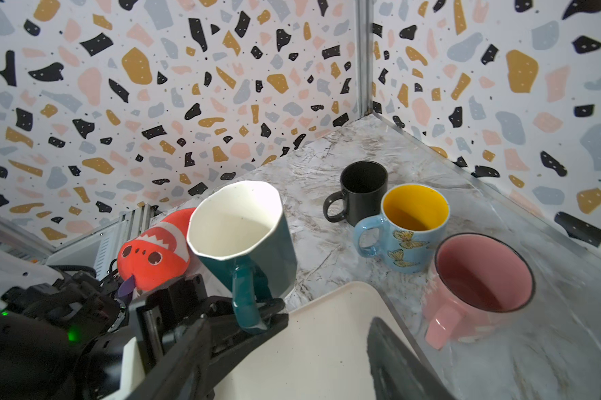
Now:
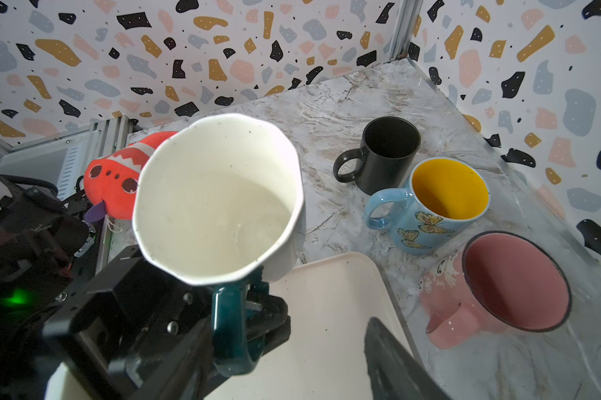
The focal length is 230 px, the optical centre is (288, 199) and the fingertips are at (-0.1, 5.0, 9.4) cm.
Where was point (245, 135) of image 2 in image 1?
[250, 192]
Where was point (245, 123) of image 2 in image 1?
[250, 184]
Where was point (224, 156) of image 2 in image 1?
[237, 210]
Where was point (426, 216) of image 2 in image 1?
[401, 234]
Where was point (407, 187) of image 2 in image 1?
[381, 212]
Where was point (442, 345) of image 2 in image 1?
[437, 345]
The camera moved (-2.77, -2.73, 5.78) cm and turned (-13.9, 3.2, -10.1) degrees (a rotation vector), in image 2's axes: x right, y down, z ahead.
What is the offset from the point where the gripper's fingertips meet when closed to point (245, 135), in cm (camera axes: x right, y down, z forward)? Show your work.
Same point in image 1: (250, 192)
Lens distortion: small
Corrected for the turn = (250, 192) rotated by (13.9, -3.2, 10.1) degrees = (242, 126)
Shift in y = 126 - 135 = -9 px, too small to triangulate
Estimated depth ≈ 13.1 cm
Right of the camera ≈ -2.4 cm
Down from the camera ≈ -3.4 cm
Offset = (right, down, depth) - fingertips = (-2.4, -3.4, 13.1) - (-0.1, 5.0, 9.4) = (-2.3, -8.4, 3.7) cm
Would closing now pinch that exact spot? no
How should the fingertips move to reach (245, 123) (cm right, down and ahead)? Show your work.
Same point in image 1: (250, 184)
Lens distortion: small
Corrected for the turn = (250, 184) rotated by (13.9, -3.2, 10.1) degrees = (243, 117)
Shift in y = 117 - 123 = -6 px, too small to triangulate
Estimated depth ≈ 12.5 cm
Right of the camera ≈ -2.3 cm
Down from the camera ≈ -3.9 cm
Offset = (right, down, depth) - fingertips = (-2.3, -3.9, 12.5) - (-0.1, 5.0, 9.4) = (-2.2, -8.9, 3.1) cm
Would closing now pinch that exact spot? no
